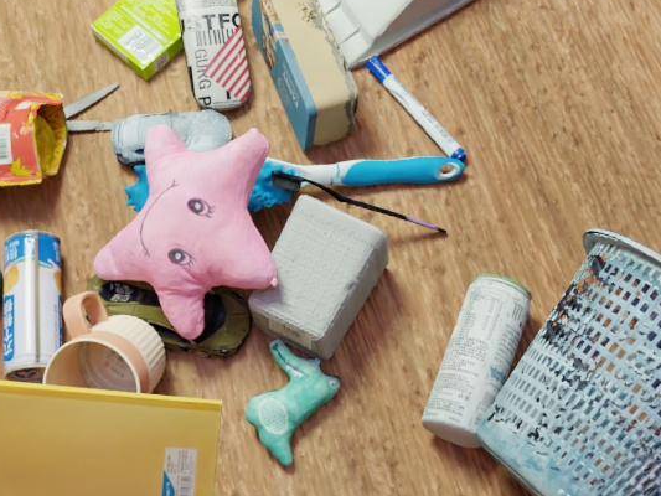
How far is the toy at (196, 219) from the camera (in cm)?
100.5
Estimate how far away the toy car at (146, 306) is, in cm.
105.4
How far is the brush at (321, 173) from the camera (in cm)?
108.7
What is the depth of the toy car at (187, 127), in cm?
113.9
